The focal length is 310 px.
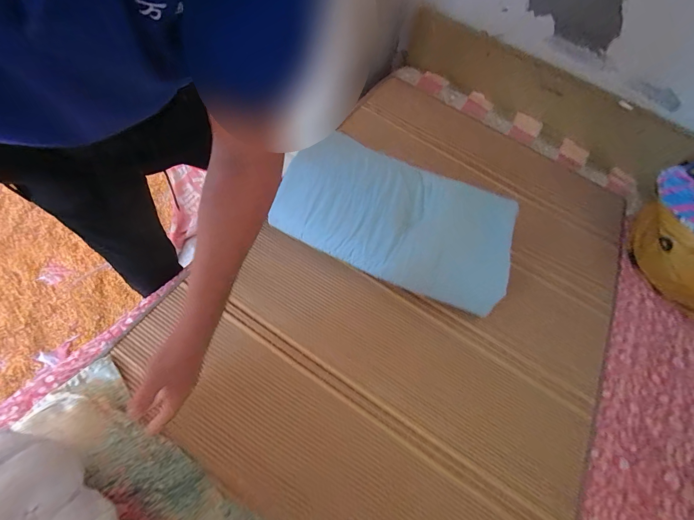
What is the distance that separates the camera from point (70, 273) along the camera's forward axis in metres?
1.107

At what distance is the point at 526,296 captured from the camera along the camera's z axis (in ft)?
2.567

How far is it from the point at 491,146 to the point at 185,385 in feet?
3.580

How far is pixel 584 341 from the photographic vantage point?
750 mm

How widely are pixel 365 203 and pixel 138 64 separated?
509 mm

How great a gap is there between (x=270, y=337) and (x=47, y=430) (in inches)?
15.31

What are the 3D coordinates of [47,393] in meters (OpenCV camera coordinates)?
(-0.556, 0.248, 0.573)

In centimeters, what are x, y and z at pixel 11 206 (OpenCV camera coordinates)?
(-126.3, -20.3, 116.4)

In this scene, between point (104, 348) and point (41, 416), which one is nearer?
point (41, 416)

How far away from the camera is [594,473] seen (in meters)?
0.623

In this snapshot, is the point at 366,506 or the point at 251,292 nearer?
the point at 366,506

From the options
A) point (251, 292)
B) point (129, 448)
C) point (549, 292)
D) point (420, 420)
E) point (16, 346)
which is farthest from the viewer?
point (16, 346)

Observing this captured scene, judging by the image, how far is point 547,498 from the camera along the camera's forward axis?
0.593 meters

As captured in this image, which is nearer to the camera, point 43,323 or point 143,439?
point 143,439

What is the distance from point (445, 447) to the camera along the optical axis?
0.620 meters

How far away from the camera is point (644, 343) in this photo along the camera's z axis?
734 mm

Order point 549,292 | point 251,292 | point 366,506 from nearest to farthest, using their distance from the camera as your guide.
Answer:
point 366,506 → point 251,292 → point 549,292

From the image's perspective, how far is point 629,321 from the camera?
0.756m

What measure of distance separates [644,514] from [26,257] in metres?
1.855

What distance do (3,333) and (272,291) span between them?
966mm

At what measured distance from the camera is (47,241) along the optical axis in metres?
1.141

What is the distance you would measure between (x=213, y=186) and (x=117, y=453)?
0.467 meters

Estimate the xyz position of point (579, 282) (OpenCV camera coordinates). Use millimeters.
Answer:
(601, 58, 798)
